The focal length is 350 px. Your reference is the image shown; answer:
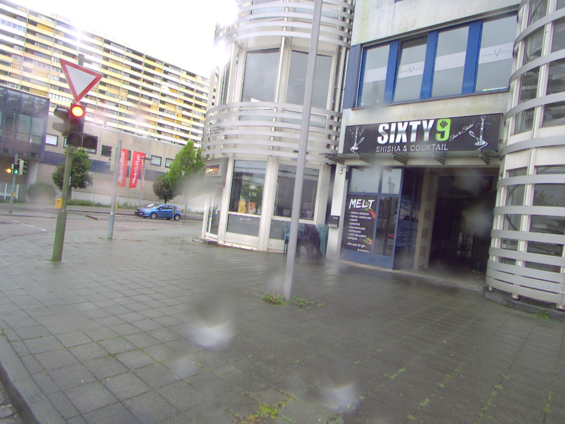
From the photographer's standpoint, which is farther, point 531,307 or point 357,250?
point 357,250

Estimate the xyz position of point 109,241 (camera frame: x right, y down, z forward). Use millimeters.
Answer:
(-5728, 954, 11637)

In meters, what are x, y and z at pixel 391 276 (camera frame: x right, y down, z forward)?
(3.02, 1.70, 9.49)

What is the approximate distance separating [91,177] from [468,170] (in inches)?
1855

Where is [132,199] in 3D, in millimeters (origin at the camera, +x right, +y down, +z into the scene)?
(-23633, -1862, 55695)

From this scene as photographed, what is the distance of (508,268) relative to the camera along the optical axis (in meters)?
6.89

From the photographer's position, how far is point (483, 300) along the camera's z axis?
7.16 meters

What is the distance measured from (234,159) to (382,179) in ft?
18.2

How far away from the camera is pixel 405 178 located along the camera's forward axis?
10.7 meters

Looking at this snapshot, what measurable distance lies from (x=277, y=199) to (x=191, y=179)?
108 feet

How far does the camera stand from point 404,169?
414 inches

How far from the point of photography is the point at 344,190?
11.7 m

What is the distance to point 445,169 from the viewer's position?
11.4 meters

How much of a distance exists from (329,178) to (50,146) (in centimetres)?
4953

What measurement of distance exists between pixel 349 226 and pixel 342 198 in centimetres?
95

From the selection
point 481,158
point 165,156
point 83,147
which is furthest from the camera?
point 165,156

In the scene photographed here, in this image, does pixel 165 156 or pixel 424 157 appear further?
pixel 165 156

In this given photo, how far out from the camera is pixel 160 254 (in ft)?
32.5

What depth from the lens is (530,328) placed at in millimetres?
5729

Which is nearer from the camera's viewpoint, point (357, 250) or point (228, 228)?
point (357, 250)

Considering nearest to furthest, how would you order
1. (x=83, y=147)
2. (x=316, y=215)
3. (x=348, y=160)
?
(x=83, y=147) → (x=348, y=160) → (x=316, y=215)

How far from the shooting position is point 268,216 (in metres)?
12.5

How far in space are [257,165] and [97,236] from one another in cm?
625
